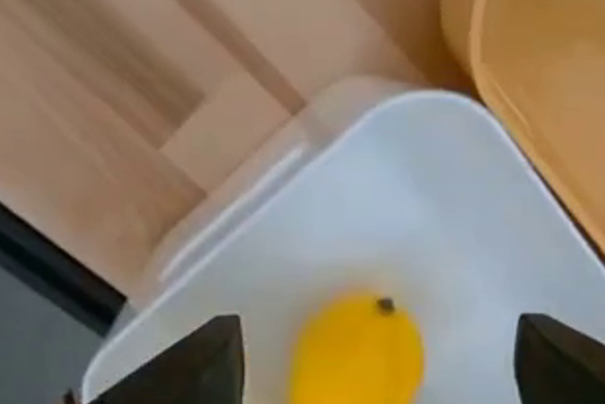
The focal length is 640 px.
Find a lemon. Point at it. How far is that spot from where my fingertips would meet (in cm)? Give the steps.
Where the fingertips would meet: pixel (385, 345), depth: about 10.9 cm
Lemon: pixel (355, 369), depth: about 23.6 cm
Forward = object depth - fingertip depth = 23.6 - 10.9 = 12.7 cm
Right of the fingertips: about 0.1 cm
Down from the fingertips: about 3.1 cm
Distance = sqrt(forward^2 + right^2 + down^2) = sqrt(12.7^2 + 0.1^2 + 3.1^2) = 13.1 cm
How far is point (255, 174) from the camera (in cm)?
20.8
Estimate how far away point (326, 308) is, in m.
0.26
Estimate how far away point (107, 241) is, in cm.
24.8
